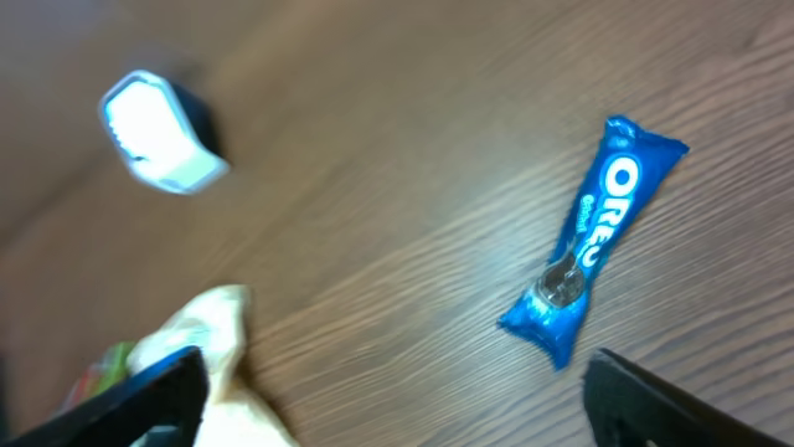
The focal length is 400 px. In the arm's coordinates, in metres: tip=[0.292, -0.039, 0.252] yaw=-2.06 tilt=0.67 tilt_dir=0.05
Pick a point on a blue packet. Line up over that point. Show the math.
Blue packet: pixel (638, 155)
Spot straight below the gripper: (511, 304)
Gap right in the picture ≈ 0.093 m
Gap up in the picture ≈ 0.110 m
Picture right, in the arm's axes = (cos(yaw), sin(yaw)) = (cos(-2.06), sin(-2.06)) = (-0.470, -0.883)
Picture up, in the arm's axes = (-sin(yaw), cos(yaw)) = (0.883, -0.470)
Move = gap right · picture right + gap up · picture up = 0.093 · (-0.470, -0.883) + 0.110 · (0.883, -0.470) = (0.053, -0.134) m
Goal = tip + move = (0.292, -0.039) + (0.053, -0.134) = (0.345, -0.173) m
Distance to move = √(0.053² + (-0.134)²) = 0.144 m
Lined up already (within 0.02 m)? 0.144 ≥ 0.02, so no
